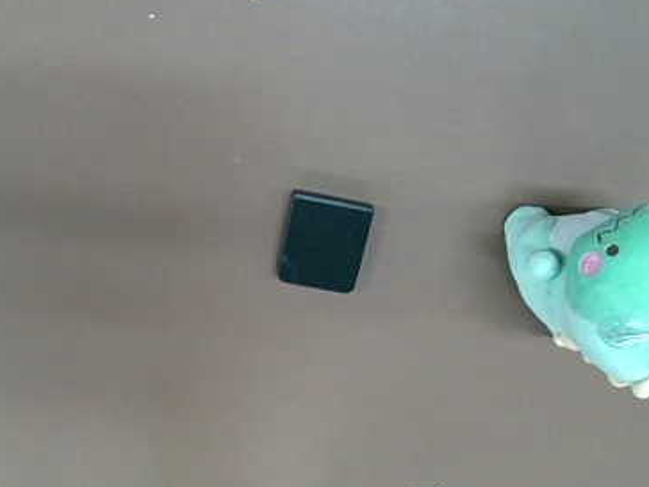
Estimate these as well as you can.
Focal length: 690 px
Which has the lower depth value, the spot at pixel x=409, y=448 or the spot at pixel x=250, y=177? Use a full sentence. Of the spot at pixel x=409, y=448 and the spot at pixel x=250, y=177, nearest the camera position is the spot at pixel x=250, y=177.
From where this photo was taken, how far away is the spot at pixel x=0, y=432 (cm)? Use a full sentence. Seen from the camera, the spot at pixel x=0, y=432 lies at a depth of 67.7 cm.
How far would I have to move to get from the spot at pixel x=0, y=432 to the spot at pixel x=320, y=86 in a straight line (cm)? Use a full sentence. The segment joining the spot at pixel x=0, y=432 and the spot at pixel x=320, y=86 has a length of 47.4 cm.
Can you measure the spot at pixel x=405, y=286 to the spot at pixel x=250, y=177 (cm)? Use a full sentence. From the spot at pixel x=405, y=286 to the spot at pixel x=250, y=177 it is 17.5 cm.
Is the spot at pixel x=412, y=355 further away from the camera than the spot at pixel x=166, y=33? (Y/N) Y.
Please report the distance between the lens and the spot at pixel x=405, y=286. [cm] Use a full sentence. The spot at pixel x=405, y=286 sits 64.8 cm from the camera.
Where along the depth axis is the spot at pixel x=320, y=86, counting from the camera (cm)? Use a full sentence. The spot at pixel x=320, y=86 appears at a camera distance of 58.1 cm.
